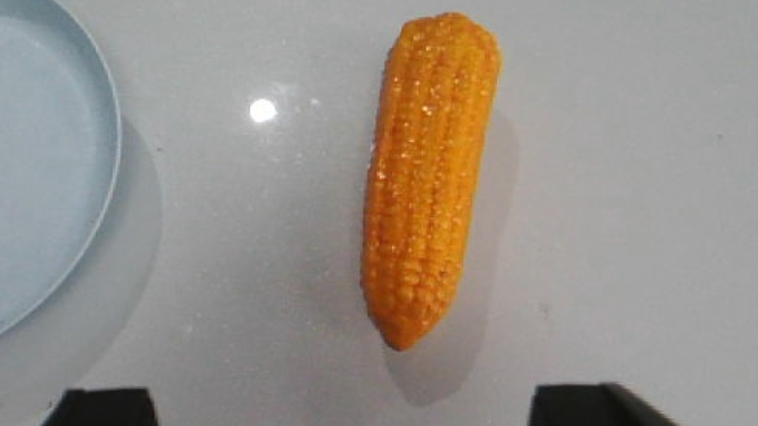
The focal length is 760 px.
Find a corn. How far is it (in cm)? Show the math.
Pixel: (445, 60)
Edges: (390, 345), (452, 12)
Apparent size = √((452 - 390)² + (345 - 12)²) = 339 px
True size ≈ 13.4 cm
Distance from the camera = focal length · true size / apparent size = 760 · 13.4 / 339 = 30.0 cm
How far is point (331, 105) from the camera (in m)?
0.344
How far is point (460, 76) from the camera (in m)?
0.292
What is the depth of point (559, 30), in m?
0.345
